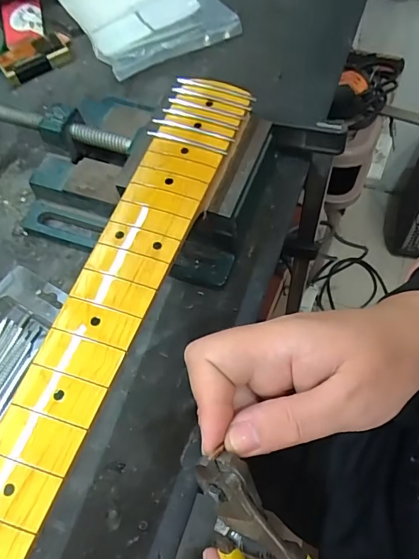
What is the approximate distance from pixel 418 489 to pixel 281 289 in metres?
0.459

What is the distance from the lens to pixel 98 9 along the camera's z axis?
22.74 inches

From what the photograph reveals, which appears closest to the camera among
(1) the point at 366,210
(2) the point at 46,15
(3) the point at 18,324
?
(3) the point at 18,324

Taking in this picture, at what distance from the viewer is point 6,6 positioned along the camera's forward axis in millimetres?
546

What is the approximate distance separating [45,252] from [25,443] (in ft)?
0.640

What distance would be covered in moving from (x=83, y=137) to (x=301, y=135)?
18.3 cm

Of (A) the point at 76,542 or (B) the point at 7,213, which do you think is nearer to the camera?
(A) the point at 76,542

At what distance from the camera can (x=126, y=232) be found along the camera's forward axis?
296mm

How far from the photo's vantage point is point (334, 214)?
88.0 cm

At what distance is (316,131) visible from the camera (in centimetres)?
38.5

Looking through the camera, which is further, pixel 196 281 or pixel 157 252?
pixel 196 281

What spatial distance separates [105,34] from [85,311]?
15.20 inches

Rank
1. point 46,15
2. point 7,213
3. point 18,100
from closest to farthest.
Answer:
point 7,213 → point 18,100 → point 46,15

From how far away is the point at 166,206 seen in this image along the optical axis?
0.307 meters

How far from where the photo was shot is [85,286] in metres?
0.275

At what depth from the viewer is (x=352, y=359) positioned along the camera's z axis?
0.193 m

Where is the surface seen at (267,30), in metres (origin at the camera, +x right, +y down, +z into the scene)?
(0.065, -0.251, 0.502)

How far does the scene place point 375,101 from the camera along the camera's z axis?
841 millimetres

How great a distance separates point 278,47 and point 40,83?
0.249 meters

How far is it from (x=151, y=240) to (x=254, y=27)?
13.08 inches

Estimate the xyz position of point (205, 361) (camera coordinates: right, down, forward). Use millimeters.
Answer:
(-1, 41, 195)

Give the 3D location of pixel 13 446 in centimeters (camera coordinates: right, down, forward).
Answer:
(-10.5, 9.2, 22.2)

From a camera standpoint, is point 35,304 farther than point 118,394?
Yes
